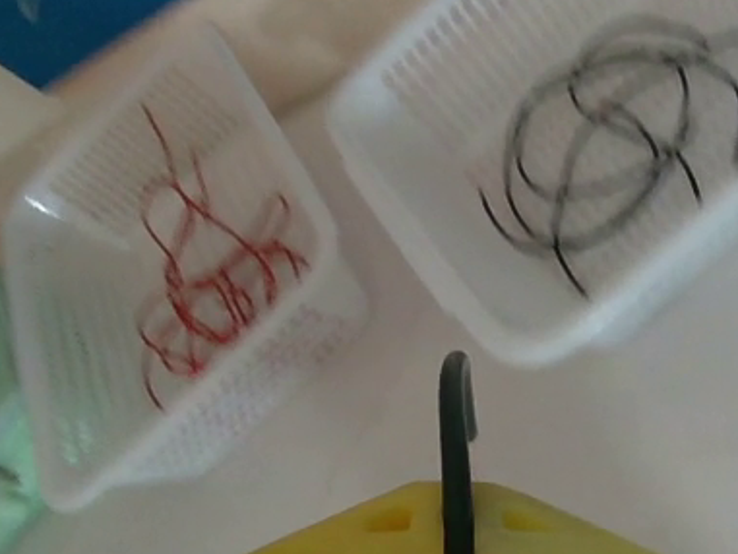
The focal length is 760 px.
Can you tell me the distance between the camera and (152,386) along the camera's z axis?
64.8cm

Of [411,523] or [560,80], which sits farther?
[560,80]

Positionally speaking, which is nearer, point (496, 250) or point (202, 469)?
point (496, 250)

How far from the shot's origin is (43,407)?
565 mm

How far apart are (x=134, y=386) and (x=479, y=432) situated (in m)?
0.31

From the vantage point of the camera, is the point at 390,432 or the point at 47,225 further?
the point at 47,225

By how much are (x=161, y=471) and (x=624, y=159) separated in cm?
37.7

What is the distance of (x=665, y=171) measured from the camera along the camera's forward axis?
17.90 inches

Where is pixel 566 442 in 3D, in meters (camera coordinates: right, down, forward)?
(0.114, 0.095, 0.433)

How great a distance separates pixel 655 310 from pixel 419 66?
22.6 centimetres

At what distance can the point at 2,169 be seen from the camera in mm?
813

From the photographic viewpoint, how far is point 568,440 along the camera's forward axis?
0.43 m

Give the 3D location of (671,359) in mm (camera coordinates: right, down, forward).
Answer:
(170, 46, 415)

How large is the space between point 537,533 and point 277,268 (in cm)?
55.5

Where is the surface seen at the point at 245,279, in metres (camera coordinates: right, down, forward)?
(-0.101, 0.002, 0.641)

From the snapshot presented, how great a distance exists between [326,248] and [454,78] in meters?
0.16

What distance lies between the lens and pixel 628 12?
520 millimetres

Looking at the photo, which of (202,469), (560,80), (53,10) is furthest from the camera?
(53,10)

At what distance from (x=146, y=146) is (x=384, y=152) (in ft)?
1.02

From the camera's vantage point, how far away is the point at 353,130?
49.9 centimetres

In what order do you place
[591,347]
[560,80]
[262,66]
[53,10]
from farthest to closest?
[262,66] > [53,10] > [560,80] > [591,347]

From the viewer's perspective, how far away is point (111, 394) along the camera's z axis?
2.019 feet

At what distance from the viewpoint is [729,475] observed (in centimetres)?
37.4
